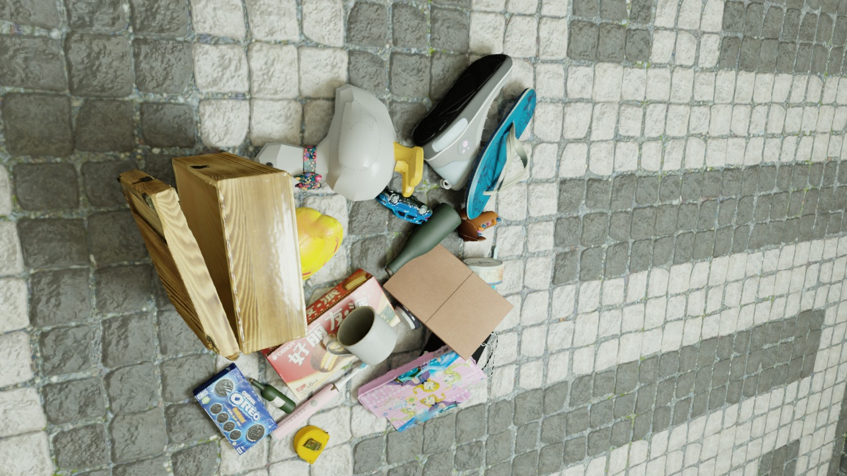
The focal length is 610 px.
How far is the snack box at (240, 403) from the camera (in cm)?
105.8
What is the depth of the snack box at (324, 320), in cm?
109.9
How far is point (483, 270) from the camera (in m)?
1.206
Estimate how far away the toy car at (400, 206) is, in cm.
111.9
